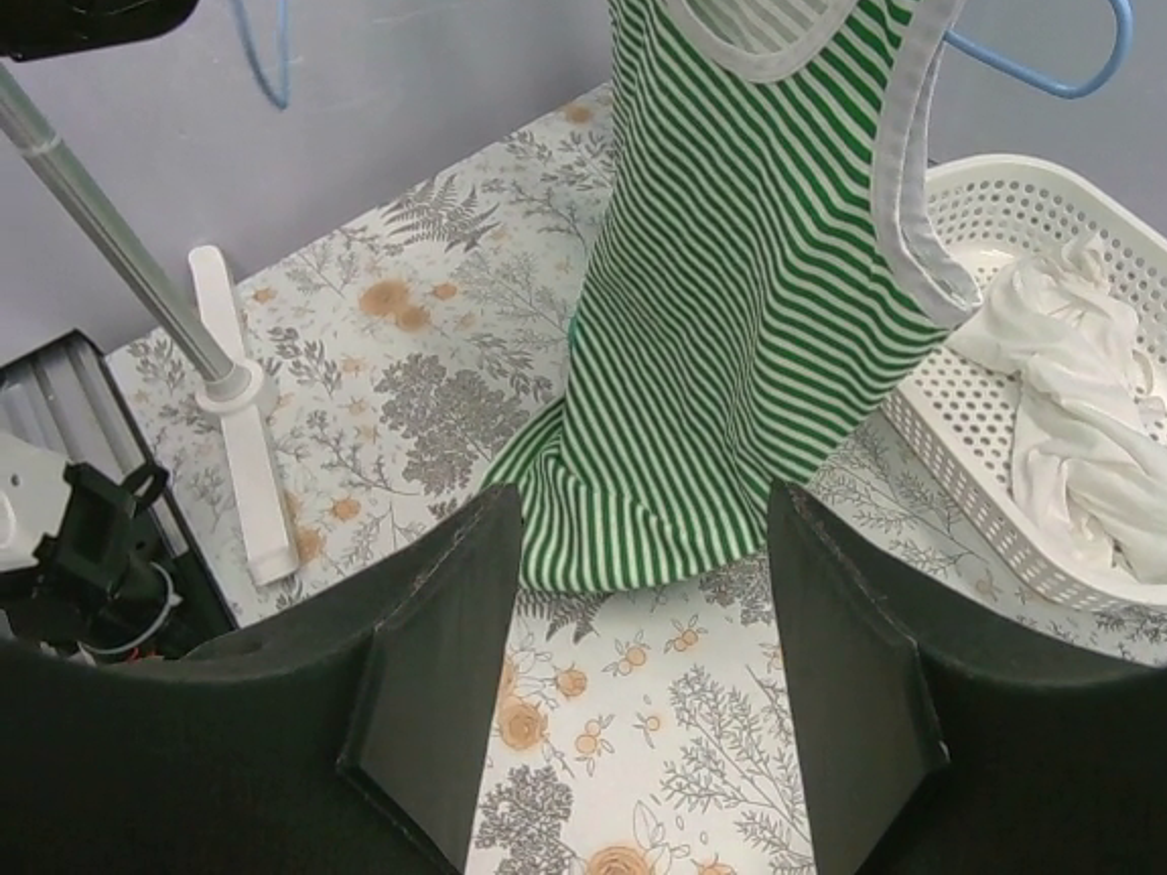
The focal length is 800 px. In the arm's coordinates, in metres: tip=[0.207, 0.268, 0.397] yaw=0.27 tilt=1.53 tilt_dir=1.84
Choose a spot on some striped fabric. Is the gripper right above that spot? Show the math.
Striped fabric: pixel (774, 285)
Where the gripper would land: (707, 837)
Error right in the image ≈ 0.048 m
Error up in the image ≈ 0.191 m
Image right, in the arm's axes = (cos(yaw), sin(yaw)) = (cos(0.27), sin(0.27)) = (0.964, 0.267)
Image up, in the arm's axes = (-sin(yaw), cos(yaw)) = (-0.267, 0.964)
Move = error right × image right + error up × image up = 0.048 × (0.964, 0.267) + 0.191 × (-0.267, 0.964) = (-0.005, 0.197) m
Target = tip + move = (0.207, 0.268) + (-0.005, 0.197) = (0.202, 0.465) m
Distance to move = √((-0.005)² + 0.197²) = 0.197 m
Lined up (within 0.02 m)? 0.197 ≥ 0.02, so no
